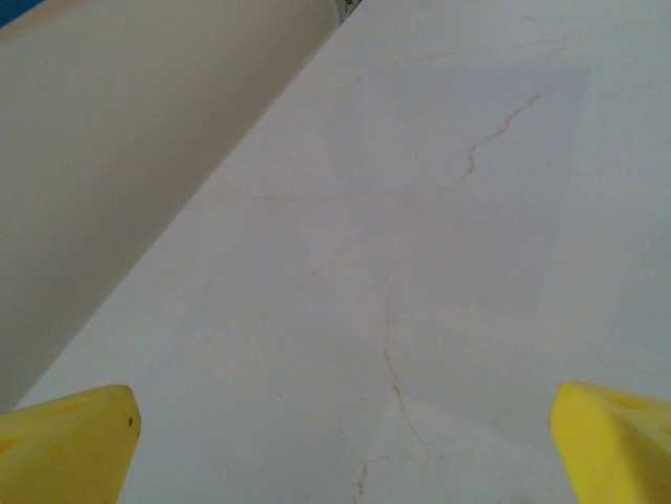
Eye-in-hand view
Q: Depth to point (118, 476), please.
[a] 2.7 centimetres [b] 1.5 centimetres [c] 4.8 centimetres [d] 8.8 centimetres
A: [d]
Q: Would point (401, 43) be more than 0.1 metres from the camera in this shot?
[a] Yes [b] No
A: [a]
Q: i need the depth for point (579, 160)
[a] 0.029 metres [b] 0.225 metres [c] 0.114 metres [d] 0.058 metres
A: [b]
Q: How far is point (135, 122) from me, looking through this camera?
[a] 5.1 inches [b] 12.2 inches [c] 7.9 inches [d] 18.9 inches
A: [b]
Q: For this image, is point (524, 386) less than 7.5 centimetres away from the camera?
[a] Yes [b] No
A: [b]
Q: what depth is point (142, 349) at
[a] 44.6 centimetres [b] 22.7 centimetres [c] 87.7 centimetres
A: [b]
